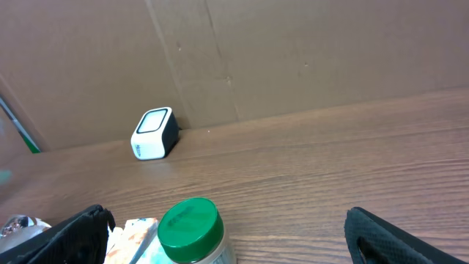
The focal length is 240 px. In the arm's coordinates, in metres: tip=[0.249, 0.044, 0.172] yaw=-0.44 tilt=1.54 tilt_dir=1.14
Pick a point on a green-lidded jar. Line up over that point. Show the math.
Green-lidded jar: at (193, 235)
Spot straight below the gripper: below the picture
Offset right in the picture ≈ -0.067 m
Offset up in the picture ≈ 0.090 m
Picture right, in the arm's axes = (cos(yaw), sin(yaw)) = (cos(-0.44), sin(-0.44)) = (0.905, -0.426)
Picture up, in the arm's axes = (-sin(yaw), cos(yaw)) = (0.426, 0.905)
Move = offset right · picture right + offset up · picture up = -0.067 · (0.905, -0.426) + 0.090 · (0.426, 0.905) = (-0.022, 0.110) m
Target = tip + move = (0.249, 0.044) + (-0.022, 0.110) = (0.227, 0.154) m
Length of the move = √((-0.022)² + 0.110²) = 0.112 m
Lined up before the move (within 0.02 m)? 0.112 ≥ 0.02, so no
